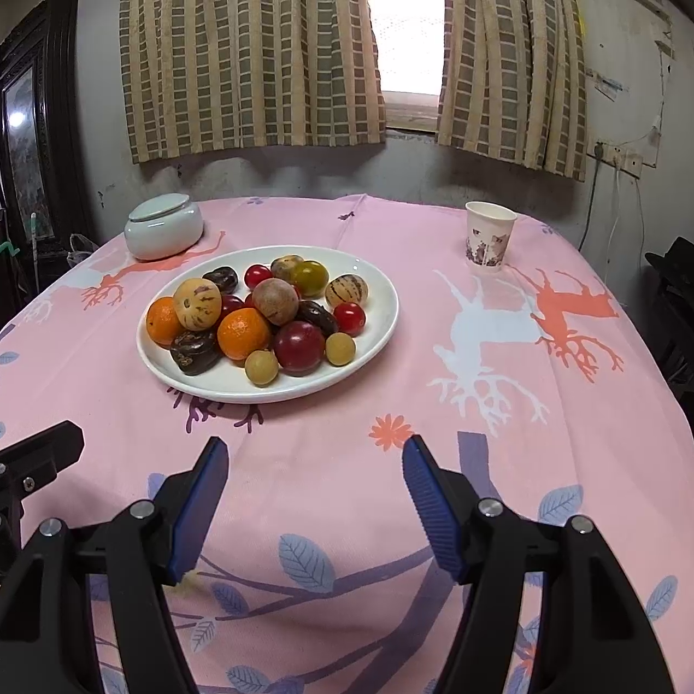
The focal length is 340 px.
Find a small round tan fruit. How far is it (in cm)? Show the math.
Position in the image: (262, 366)
Edges: (246, 375), (276, 360)
Span in pixels = sqrt((276 - 246)^2 + (375 - 360)^2) = 34 px
Real span ≈ 2.7 cm
Distance = focal length * real span / span in pixels = 340 * 2.7 / 34 = 27.0 cm
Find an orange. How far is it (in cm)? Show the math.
Position in the image: (243, 331)
Edges: (219, 345), (266, 320)
Span in pixels = sqrt((266 - 219)^2 + (345 - 320)^2) = 53 px
Real span ≈ 4.6 cm
Distance = focal length * real span / span in pixels = 340 * 4.6 / 53 = 29.5 cm
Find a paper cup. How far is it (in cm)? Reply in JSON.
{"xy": [489, 223], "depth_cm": 35.5}
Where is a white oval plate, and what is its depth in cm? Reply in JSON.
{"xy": [222, 383], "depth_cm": 27.2}
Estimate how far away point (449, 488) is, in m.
0.09
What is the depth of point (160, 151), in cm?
95.5
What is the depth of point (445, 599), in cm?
14.6
